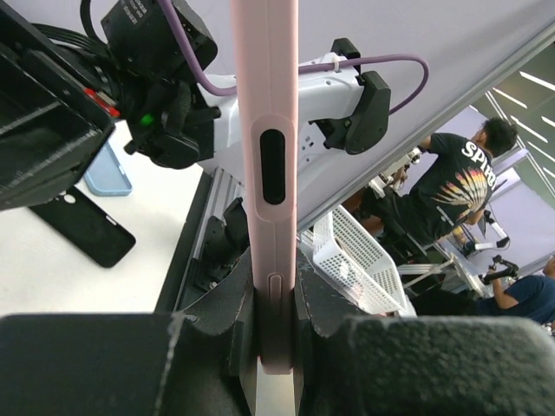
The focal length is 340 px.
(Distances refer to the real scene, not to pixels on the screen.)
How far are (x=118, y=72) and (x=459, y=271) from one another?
3123mm

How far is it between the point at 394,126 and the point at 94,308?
700 mm

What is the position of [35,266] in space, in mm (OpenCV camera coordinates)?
(-302, 66, 416)

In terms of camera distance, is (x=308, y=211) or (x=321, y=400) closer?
(x=321, y=400)

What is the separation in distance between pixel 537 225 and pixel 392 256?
8.043 ft

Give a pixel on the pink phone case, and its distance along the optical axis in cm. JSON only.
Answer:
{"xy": [274, 105], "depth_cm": 7.3}

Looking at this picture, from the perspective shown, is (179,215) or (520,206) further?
(520,206)

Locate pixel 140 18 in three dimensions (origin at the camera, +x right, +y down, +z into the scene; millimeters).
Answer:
(-94, -131, 227)

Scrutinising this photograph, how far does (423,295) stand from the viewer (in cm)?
305.4

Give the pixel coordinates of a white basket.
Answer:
(355, 259)

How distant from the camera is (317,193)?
90.5 cm

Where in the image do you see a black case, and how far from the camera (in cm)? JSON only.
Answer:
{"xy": [83, 227], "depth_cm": 49.2}

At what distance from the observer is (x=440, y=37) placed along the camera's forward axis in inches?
26.96

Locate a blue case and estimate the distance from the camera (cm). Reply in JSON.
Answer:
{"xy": [105, 170], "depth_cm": 59.1}

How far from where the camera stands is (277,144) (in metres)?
0.08

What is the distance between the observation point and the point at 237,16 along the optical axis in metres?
0.06

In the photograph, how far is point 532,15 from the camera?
0.67 meters

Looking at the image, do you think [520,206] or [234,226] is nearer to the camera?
[234,226]

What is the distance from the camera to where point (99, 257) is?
484 mm

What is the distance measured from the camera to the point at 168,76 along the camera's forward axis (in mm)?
265

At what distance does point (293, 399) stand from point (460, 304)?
2.60 m

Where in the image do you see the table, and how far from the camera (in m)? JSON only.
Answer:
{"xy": [51, 286], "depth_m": 0.416}
